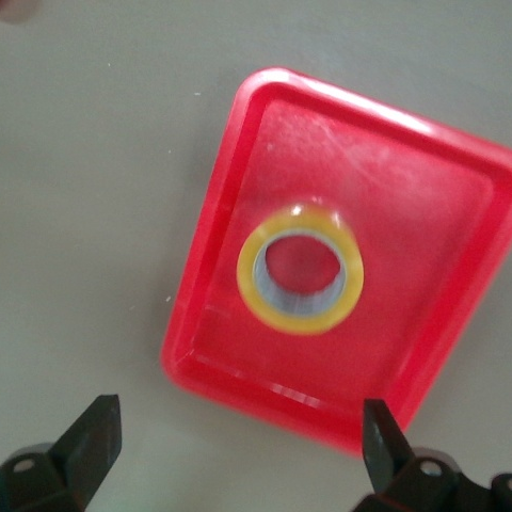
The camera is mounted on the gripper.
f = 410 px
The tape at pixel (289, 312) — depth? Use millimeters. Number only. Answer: 388
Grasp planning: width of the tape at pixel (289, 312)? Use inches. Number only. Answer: 4.4
